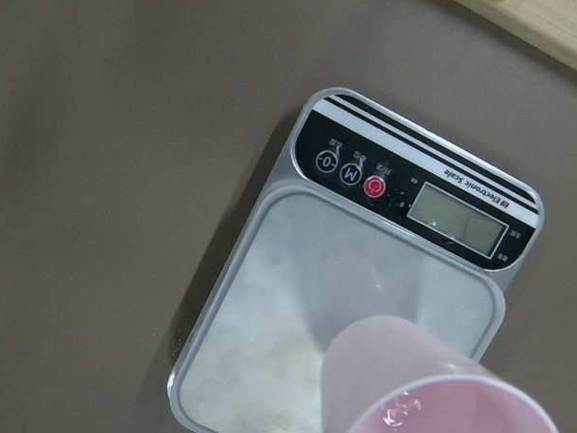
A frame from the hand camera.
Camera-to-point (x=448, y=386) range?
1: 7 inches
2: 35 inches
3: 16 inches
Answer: 1
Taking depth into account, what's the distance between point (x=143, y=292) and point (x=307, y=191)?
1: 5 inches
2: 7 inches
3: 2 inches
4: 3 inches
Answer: 1
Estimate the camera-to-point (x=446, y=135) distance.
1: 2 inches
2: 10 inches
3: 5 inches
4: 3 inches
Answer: 2
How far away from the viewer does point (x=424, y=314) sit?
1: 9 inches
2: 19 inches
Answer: 1
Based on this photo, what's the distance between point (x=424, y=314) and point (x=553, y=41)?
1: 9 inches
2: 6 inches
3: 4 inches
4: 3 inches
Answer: 2
